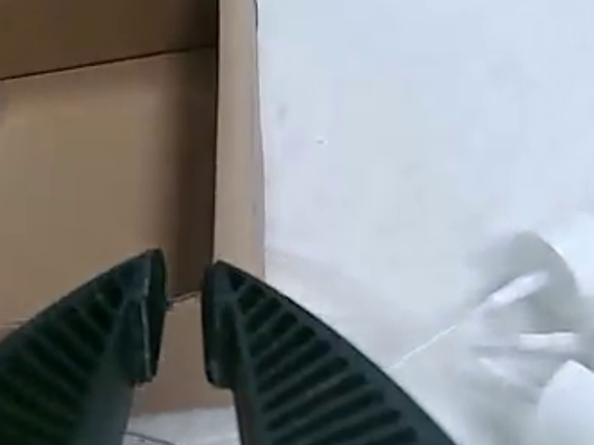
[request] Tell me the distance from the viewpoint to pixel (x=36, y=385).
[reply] 10.1 cm.
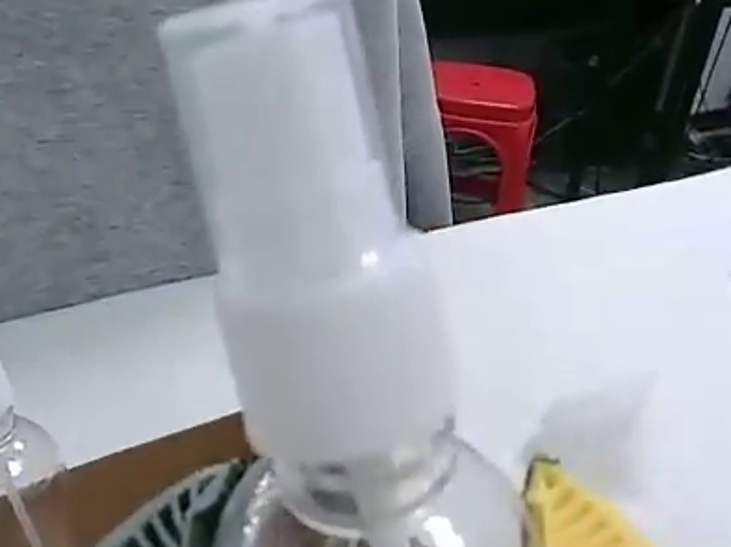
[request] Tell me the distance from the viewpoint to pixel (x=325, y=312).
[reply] 12.2 cm.
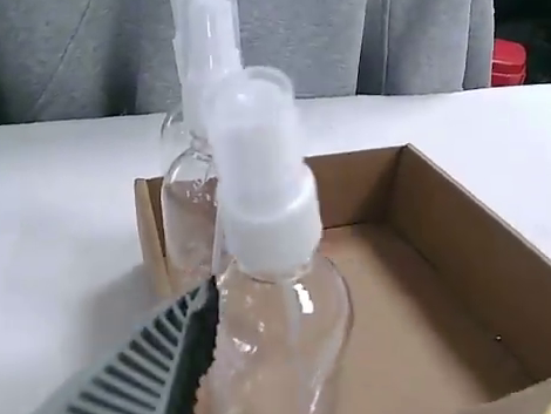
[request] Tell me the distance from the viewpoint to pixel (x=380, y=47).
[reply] 48.5 cm.
